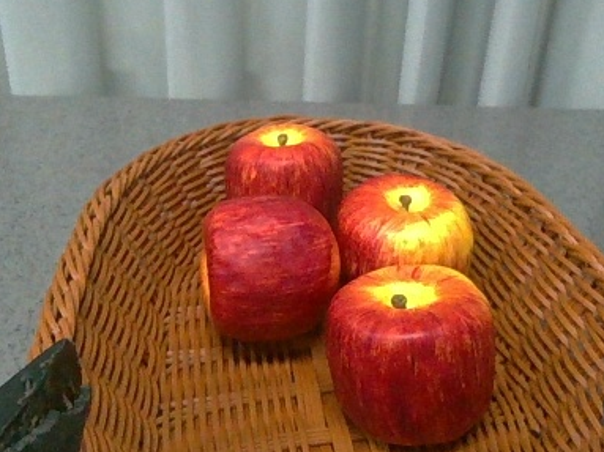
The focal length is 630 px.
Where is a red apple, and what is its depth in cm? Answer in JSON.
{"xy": [284, 158], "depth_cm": 34.0}
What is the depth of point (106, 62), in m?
0.672
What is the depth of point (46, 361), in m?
0.088
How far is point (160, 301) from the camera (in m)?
0.329
